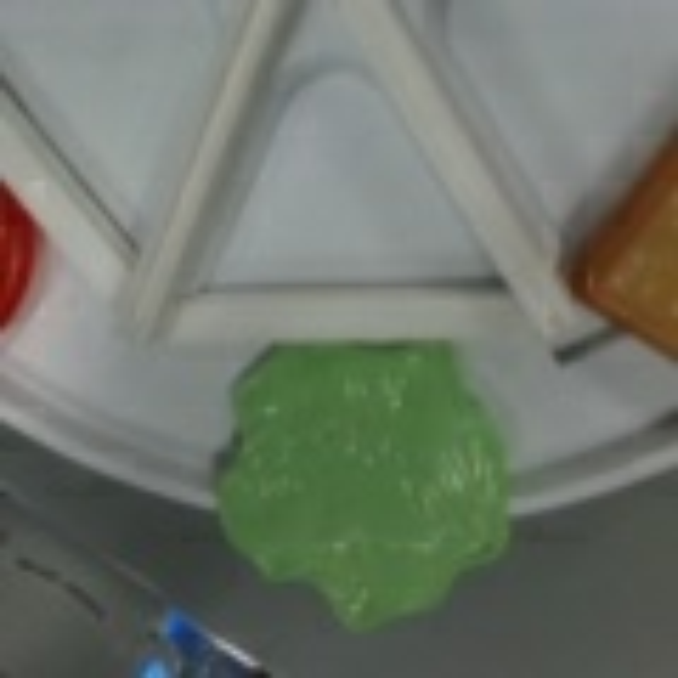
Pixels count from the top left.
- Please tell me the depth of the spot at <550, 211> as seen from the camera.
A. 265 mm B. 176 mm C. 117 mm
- B
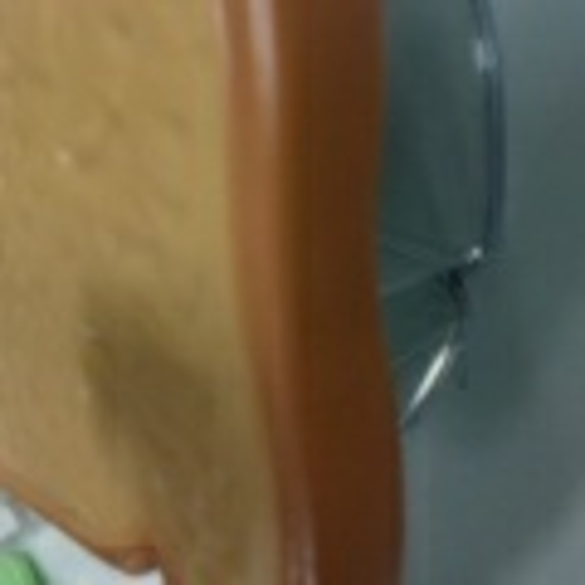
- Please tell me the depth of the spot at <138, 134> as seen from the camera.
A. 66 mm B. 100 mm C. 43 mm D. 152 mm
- A
